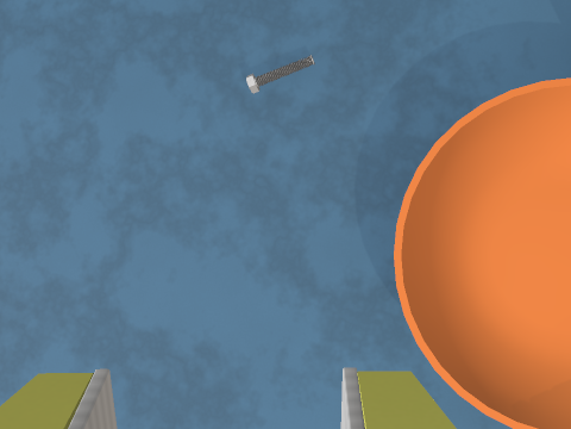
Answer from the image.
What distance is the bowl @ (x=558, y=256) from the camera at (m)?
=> 0.274 m
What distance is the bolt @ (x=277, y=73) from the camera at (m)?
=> 0.305 m
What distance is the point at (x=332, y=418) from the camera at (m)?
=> 0.293 m
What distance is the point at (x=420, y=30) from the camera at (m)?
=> 0.299 m
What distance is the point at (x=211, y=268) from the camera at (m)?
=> 0.311 m
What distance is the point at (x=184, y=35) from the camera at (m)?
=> 0.323 m
